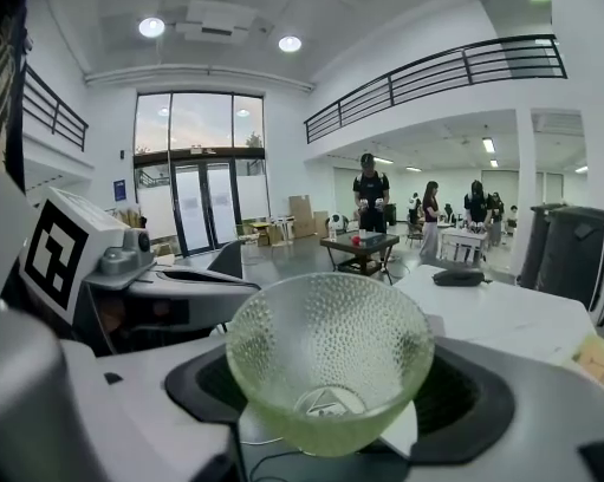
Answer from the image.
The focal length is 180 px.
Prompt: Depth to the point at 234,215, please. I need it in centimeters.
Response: Roughly 499.7 cm from the viewpoint.

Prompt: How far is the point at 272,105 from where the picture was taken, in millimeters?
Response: Estimated at 4721 mm.

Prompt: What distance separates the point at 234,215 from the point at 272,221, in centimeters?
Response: Best guess: 209.4 cm.

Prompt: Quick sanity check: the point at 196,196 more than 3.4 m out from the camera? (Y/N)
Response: Y

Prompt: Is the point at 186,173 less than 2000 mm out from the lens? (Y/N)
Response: N

